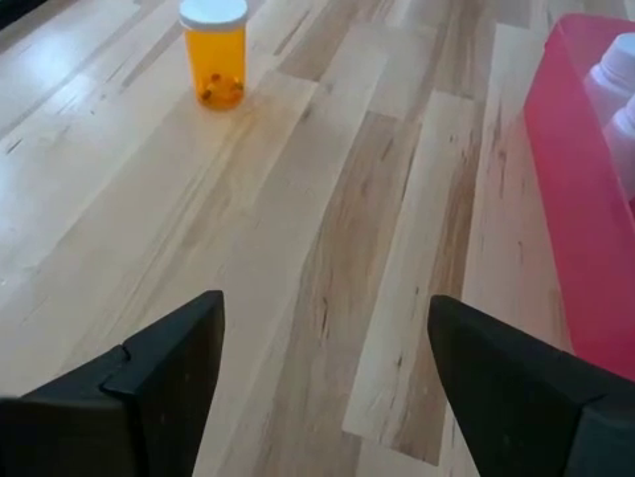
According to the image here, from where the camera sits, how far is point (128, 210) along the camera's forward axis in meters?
0.252

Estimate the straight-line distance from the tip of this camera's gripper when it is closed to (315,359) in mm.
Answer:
107

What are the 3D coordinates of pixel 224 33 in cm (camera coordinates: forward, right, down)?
(26.8, -5.9, -13.0)

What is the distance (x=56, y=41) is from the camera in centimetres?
34.7

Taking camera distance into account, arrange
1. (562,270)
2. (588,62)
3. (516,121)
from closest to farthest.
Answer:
(562,270) < (588,62) < (516,121)

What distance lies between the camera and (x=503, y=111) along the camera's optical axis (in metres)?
0.350

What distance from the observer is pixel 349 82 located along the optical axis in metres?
0.352

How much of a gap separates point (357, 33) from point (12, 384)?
1.245 ft

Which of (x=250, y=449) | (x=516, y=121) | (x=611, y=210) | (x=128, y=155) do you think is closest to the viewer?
(x=250, y=449)

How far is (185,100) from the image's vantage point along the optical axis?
31.9 cm

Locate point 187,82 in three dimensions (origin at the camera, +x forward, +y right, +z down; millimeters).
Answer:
(331, -103, -122)

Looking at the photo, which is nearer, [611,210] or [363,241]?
[611,210]

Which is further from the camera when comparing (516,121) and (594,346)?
(516,121)

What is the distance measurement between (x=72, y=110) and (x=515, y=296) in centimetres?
31.8

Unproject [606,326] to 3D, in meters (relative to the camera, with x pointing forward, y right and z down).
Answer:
(0.202, 0.132, 0.040)

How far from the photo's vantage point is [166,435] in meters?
0.067

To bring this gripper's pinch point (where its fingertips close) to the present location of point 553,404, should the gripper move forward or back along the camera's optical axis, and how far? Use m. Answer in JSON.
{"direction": "back", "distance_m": 0.044}

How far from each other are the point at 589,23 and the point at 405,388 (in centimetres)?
28.4

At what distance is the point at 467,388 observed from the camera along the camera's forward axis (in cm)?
9.0

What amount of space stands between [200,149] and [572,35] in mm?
271

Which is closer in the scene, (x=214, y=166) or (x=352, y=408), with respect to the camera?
(x=352, y=408)

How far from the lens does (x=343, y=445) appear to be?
0.188 meters

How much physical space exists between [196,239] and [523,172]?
228 mm

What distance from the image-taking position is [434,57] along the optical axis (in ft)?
1.274

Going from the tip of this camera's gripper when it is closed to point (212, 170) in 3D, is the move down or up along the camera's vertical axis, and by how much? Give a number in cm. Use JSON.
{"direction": "up", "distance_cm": 6.5}

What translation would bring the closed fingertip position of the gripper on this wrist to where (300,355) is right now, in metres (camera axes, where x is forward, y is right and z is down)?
(0.100, -0.012, 0.038)

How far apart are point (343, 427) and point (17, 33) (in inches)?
15.85
